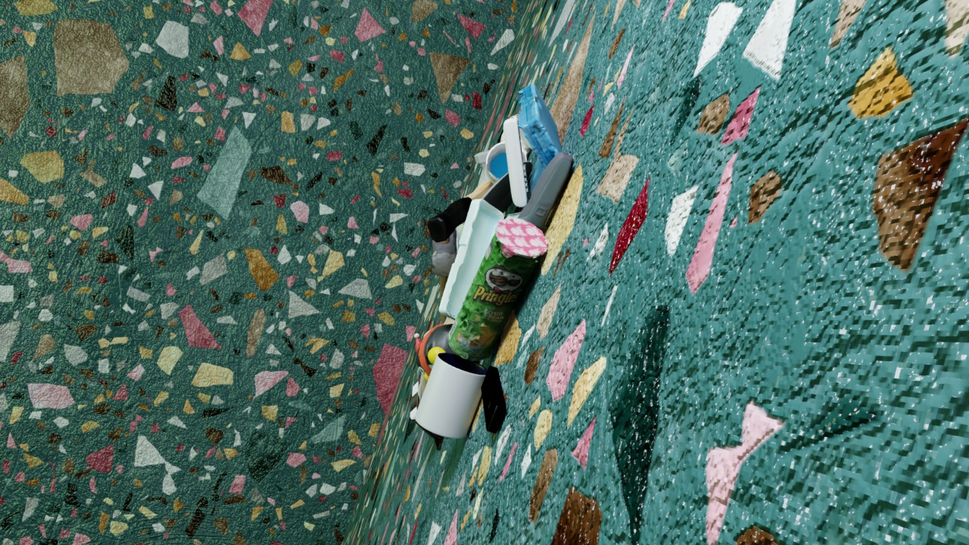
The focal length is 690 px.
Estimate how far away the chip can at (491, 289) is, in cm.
95.1
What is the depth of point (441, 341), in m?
1.070
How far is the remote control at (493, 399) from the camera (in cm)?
86.7
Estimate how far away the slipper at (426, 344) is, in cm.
128.5
